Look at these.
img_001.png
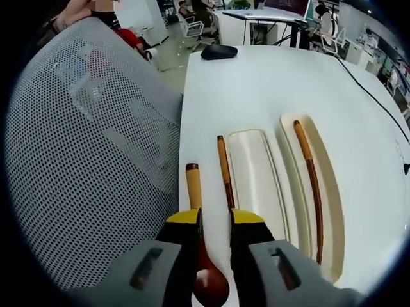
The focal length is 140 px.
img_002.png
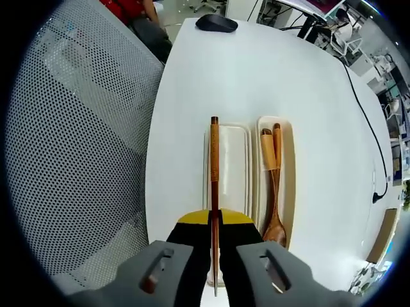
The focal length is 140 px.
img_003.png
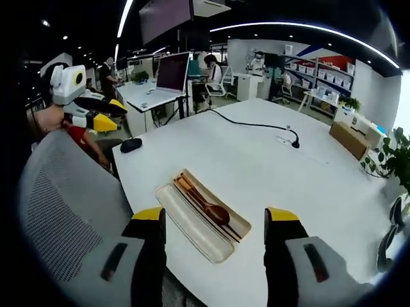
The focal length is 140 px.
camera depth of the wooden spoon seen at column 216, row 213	26.0 centimetres.
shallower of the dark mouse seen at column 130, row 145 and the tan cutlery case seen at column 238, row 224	The tan cutlery case.
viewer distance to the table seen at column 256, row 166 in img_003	41.2 centimetres.
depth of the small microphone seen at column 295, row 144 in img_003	50.0 centimetres.
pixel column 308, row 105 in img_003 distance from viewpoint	390.3 centimetres.
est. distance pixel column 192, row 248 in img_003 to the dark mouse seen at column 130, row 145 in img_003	44.3 centimetres.
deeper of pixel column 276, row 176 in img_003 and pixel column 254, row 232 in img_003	Pixel column 276, row 176 in img_003.
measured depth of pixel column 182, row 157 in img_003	44.8 centimetres.
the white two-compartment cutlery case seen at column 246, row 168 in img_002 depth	16.5 centimetres.
